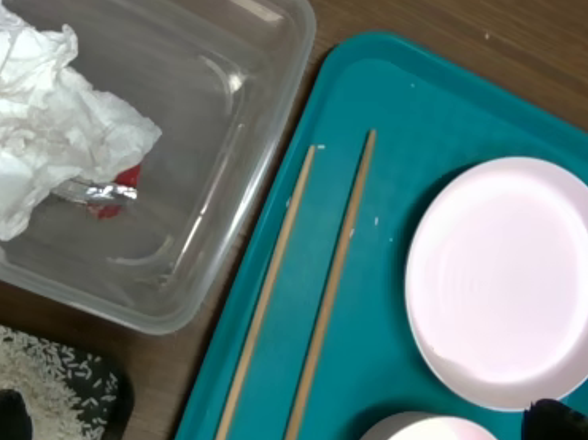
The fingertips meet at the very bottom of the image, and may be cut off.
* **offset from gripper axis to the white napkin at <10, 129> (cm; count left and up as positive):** 14.0, 0.4
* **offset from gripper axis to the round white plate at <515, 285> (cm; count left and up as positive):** -18.2, -13.5
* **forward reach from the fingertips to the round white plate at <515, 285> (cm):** 26.8
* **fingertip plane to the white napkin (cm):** 19.4
